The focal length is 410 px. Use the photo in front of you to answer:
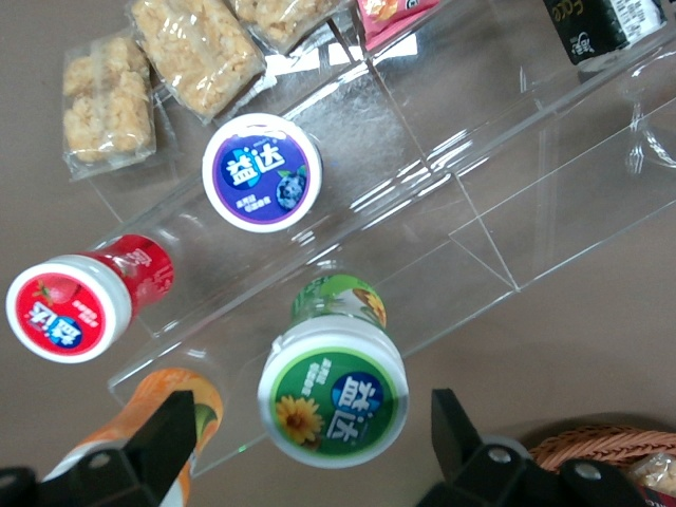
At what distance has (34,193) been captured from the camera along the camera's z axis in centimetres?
36.2

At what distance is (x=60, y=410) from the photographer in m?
0.410

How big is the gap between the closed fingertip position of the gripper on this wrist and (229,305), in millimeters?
96

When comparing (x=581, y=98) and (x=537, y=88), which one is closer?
(x=581, y=98)

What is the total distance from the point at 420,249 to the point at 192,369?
14.6cm

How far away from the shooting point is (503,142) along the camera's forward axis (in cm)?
21.4

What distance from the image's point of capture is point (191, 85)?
0.984 feet

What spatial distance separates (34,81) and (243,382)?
0.316 metres

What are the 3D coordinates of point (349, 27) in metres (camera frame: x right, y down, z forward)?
(0.005, -0.181, 0.323)

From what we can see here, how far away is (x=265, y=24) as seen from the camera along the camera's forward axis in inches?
11.08

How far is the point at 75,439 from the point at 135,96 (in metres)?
0.353

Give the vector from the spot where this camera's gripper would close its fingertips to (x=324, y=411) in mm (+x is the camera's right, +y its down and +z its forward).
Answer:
(3, 3, -10)

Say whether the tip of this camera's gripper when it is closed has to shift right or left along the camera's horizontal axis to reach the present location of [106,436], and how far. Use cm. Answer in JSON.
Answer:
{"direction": "left", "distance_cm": 9.2}

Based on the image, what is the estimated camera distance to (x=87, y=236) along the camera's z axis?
0.369m

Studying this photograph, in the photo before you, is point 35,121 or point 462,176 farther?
point 35,121

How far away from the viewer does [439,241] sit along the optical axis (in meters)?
0.223

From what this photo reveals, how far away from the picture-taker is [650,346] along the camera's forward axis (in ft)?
1.264

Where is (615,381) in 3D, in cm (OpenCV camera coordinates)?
(26.6, 12.5, 39.4)

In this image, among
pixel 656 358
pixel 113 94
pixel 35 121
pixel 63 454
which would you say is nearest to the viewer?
pixel 113 94

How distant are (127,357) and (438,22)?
1.357 ft

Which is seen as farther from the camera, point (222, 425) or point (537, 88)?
point (537, 88)

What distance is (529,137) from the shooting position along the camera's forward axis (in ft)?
0.700

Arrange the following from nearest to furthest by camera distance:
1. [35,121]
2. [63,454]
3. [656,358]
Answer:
[35,121] < [656,358] < [63,454]

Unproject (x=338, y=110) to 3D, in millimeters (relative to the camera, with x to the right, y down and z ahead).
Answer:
(-3, -121, 341)

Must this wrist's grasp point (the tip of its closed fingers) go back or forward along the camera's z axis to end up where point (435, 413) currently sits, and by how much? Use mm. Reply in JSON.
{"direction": "back", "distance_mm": 24}

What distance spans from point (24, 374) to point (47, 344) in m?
0.265

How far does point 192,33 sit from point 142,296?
0.196 m
